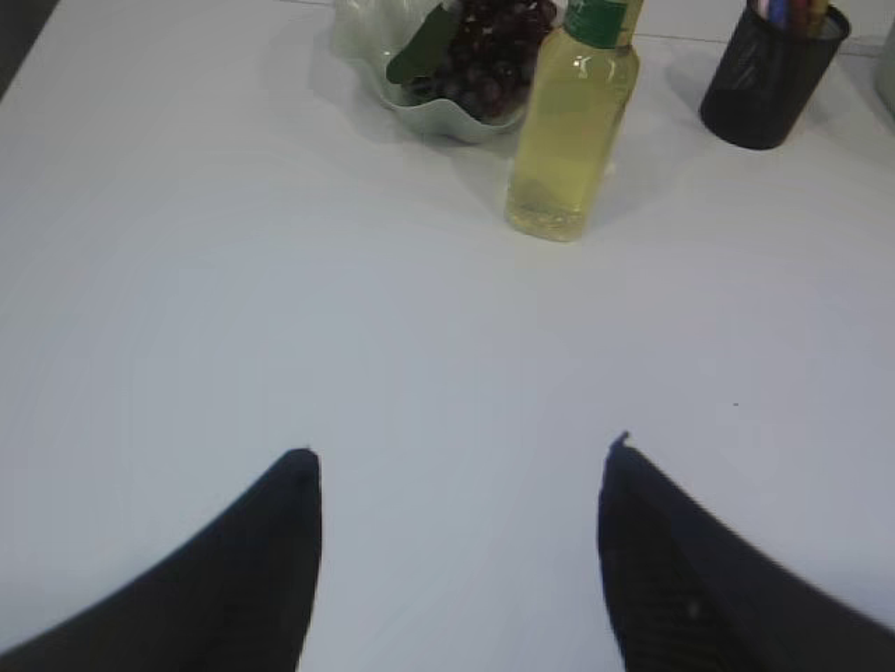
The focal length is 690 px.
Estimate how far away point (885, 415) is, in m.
0.434
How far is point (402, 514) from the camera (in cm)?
36.0
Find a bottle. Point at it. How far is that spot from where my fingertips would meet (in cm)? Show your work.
Where the fingertips would meet: at (460, 494), depth ≈ 12.0 cm
Bottle: at (589, 63), depth ≈ 39.4 cm
Ahead = object depth - fingertip depth = 39.4 - 12.0 = 27.4 cm
Right of the fingertips ≈ 7.9 cm
Down from the fingertips ≈ -17.3 cm
Distance = sqrt(ahead^2 + right^2 + down^2) = sqrt(27.4^2 + 7.9^2 + (-17.3)^2) = 33.4 cm
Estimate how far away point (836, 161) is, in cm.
59.6
